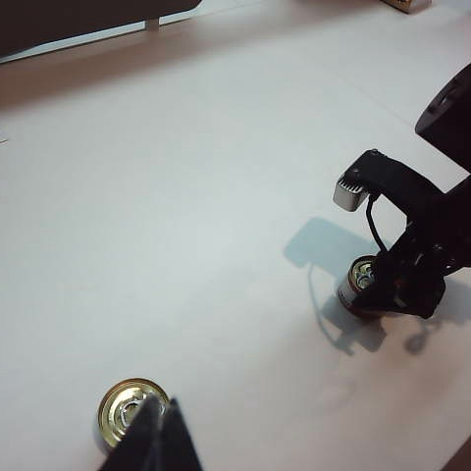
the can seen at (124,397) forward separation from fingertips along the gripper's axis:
0.166 m.
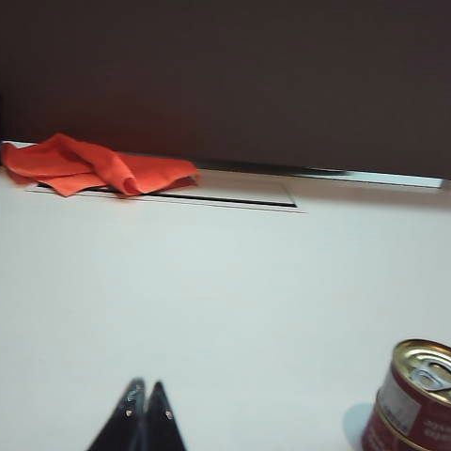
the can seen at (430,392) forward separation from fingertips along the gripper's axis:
0.098 m.
